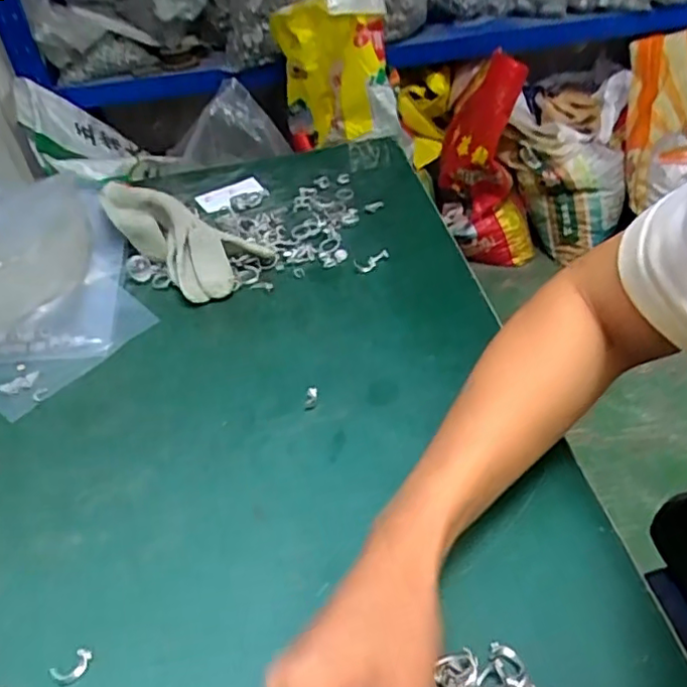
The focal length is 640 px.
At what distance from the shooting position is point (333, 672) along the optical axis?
24.8cm

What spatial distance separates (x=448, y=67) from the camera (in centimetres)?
177.6

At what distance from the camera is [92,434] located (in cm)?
48.9

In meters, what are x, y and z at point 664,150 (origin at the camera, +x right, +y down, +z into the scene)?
(0.815, -0.490, 1.616)

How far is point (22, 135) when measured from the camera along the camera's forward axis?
4.818ft

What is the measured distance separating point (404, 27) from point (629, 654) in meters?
1.673

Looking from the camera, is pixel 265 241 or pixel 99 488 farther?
pixel 265 241

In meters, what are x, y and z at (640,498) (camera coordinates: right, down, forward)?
(0.578, 0.302, 1.240)

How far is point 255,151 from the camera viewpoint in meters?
1.731

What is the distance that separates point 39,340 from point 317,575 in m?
0.342

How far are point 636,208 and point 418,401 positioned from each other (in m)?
1.522

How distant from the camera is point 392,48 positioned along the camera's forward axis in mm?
1654

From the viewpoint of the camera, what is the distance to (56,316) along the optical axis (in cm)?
56.5

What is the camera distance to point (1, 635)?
14.35 inches

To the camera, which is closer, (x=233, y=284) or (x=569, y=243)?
(x=233, y=284)

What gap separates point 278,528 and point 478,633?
0.139 meters

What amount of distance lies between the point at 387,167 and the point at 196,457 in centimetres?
45.3

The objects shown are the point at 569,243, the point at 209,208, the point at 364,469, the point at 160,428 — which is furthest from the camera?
the point at 569,243

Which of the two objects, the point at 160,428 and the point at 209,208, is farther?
the point at 209,208

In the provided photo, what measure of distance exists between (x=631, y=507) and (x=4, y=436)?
3.703 feet

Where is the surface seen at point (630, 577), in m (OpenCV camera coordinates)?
(0.160, 0.131, 0.355)

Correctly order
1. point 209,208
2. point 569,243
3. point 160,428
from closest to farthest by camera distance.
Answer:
point 160,428, point 209,208, point 569,243

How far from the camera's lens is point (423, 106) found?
1793 mm
